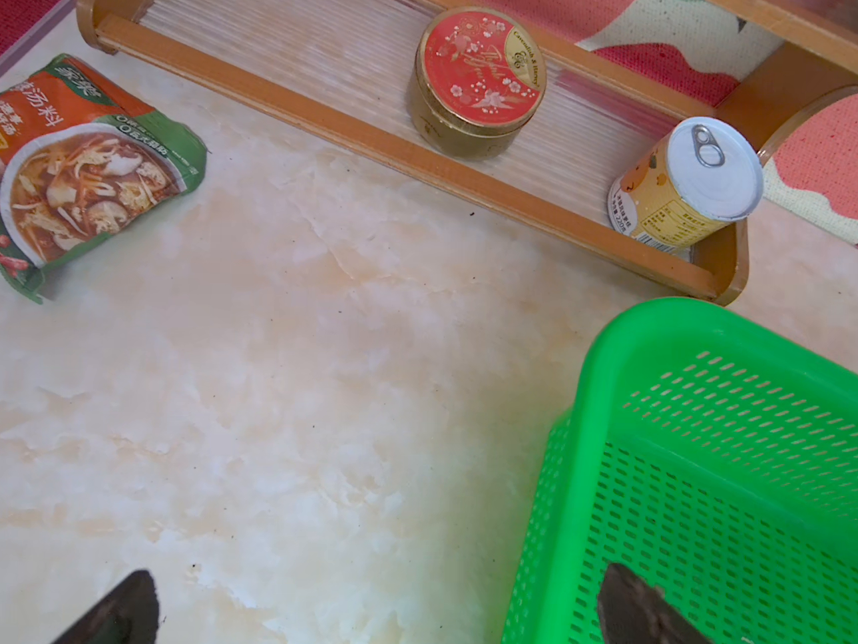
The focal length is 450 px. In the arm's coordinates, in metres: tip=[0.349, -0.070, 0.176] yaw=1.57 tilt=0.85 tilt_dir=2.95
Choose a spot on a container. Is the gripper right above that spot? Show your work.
Container: at (475, 91)
Where the gripper would land: (309, 546)
Offset right in the picture ~ 0.101 m
Offset up in the picture ~ 0.281 m
Picture right, in the arm's axes = (cos(yaw), sin(yaw)) = (cos(1.57), sin(1.57)) = (0.001, 1.000)
Picture up, in the arm's axes = (-sin(yaw), cos(yaw)) = (-1.000, 0.001)
Move = offset right * picture right + offset up * picture up = 0.101 * (0.001, 1.000) + 0.281 * (-1.000, 0.001) = (-0.281, 0.101) m
Goal = tip + move = (0.349, -0.070) + (-0.281, 0.101) = (0.068, 0.031) m
Length of the move = sqrt((-0.281)**2 + 0.101**2) = 0.299 m
Lined up (within 0.02 m)? 0.299 >= 0.02, so no
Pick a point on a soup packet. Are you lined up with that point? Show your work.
Soup packet: at (66, 158)
Where the gripper would land: (309, 546)
Offset right in the picture ~ -0.157 m
Offset up in the picture ~ 0.205 m
Picture right, in the arm's axes = (cos(yaw), sin(yaw)) = (cos(1.57), sin(1.57)) = (0.001, 1.000)
Picture up, in the arm's axes = (-sin(yaw), cos(yaw)) = (-1.000, 0.001)
Move = offset right * picture right + offset up * picture up = -0.157 * (0.001, 1.000) + 0.205 * (-1.000, 0.001) = (-0.205, -0.157) m
Goal = tip + move = (0.349, -0.070) + (-0.205, -0.157) = (0.144, -0.227) m
Length of the move = sqrt((-0.205)**2 + (-0.157)**2) = 0.258 m
Lined up (within 0.02 m)? 0.258 >= 0.02, so no
